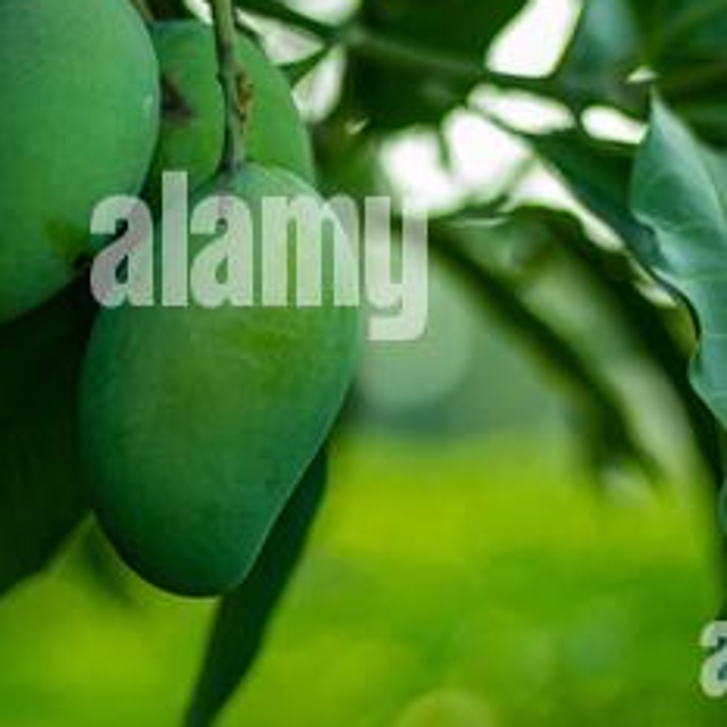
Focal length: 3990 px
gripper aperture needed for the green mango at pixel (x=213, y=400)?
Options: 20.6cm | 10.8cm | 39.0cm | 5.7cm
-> 5.7cm
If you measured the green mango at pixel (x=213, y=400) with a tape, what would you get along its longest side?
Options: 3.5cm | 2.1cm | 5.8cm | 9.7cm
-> 9.7cm
